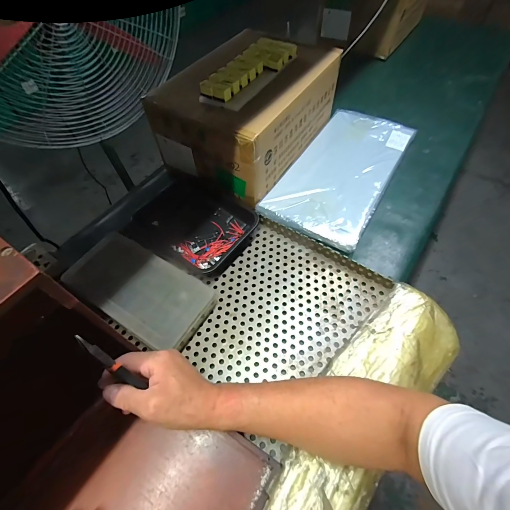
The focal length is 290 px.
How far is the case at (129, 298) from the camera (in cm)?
47.4
